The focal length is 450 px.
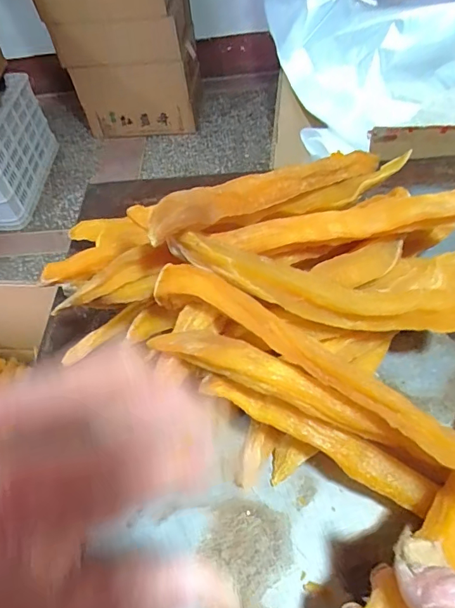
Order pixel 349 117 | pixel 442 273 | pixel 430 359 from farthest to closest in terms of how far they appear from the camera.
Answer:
pixel 349 117
pixel 430 359
pixel 442 273

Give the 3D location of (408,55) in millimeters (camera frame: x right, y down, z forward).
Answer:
(224, -307, 551)

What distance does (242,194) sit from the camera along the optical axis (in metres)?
0.225

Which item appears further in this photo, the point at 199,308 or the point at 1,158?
the point at 1,158

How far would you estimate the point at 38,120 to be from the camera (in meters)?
1.767

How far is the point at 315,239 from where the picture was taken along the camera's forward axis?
0.737ft

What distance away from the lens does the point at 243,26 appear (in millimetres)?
2197

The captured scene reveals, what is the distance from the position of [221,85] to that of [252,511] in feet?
6.890

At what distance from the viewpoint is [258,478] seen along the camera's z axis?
230 mm

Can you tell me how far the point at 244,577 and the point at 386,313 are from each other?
142mm

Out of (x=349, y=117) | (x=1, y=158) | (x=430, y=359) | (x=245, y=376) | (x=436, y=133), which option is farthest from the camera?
(x=1, y=158)

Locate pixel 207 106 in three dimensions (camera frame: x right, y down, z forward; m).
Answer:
(-0.093, -0.922, 2.079)

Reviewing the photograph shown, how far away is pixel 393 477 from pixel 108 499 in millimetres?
145

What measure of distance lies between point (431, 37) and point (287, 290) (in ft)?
1.653

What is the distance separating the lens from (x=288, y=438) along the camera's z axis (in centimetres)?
23.3

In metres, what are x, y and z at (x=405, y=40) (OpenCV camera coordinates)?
(0.217, -0.321, 0.543)

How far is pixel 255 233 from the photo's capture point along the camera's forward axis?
0.744 ft

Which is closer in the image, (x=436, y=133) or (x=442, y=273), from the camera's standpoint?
(x=442, y=273)

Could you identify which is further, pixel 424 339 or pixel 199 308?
pixel 424 339

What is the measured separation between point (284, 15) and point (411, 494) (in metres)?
0.551

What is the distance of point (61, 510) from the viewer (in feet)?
0.352

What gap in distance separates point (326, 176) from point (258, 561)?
20.5 cm

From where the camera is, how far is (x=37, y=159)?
67.41 inches
